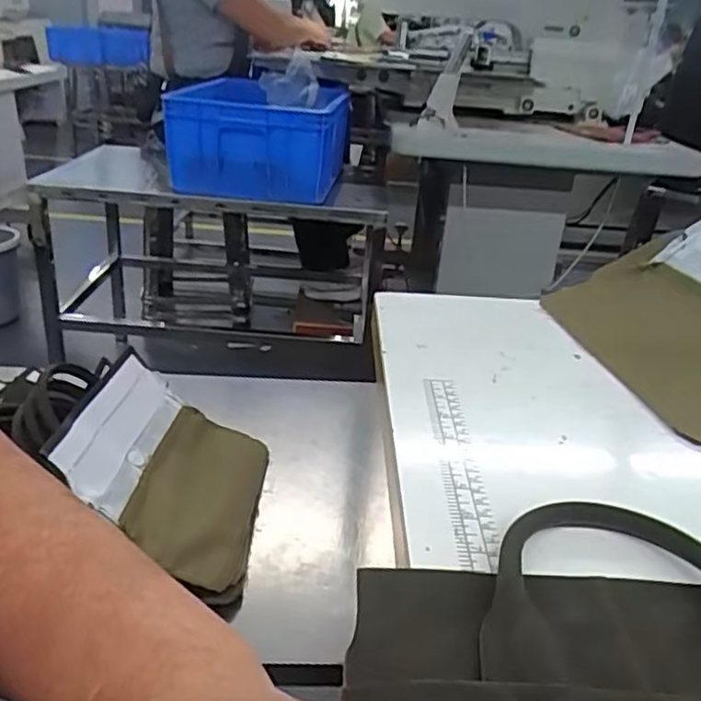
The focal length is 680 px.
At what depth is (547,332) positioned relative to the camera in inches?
23.40

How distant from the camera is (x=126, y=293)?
7.256ft

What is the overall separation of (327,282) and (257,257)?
49.9cm

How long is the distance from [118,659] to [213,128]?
1312 millimetres

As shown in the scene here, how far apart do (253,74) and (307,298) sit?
815 millimetres

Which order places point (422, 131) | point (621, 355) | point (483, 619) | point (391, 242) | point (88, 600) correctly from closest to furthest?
point (88, 600) → point (483, 619) → point (621, 355) → point (422, 131) → point (391, 242)

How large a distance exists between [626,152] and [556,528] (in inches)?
63.88

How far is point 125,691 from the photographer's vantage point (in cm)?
21.4

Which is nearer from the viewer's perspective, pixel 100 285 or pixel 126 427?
pixel 126 427

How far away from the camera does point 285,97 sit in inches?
66.60

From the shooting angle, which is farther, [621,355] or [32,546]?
[621,355]

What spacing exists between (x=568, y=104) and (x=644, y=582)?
77.70 inches

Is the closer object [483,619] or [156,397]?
[483,619]

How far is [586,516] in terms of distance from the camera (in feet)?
1.165

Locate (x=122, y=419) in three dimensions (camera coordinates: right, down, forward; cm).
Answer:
(-25.0, 7.5, 74.4)

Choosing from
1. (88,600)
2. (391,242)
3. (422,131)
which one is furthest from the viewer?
(391,242)

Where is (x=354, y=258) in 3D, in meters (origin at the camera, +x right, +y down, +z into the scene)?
(0.016, -0.348, 2.578)

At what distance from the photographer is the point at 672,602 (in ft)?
1.031

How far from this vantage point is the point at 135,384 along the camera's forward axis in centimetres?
76.7

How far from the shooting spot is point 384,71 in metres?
1.885

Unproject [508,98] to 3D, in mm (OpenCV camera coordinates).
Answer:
(491, -783, 2109)

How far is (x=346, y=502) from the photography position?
77.2 cm

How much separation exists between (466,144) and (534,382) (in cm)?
131.3
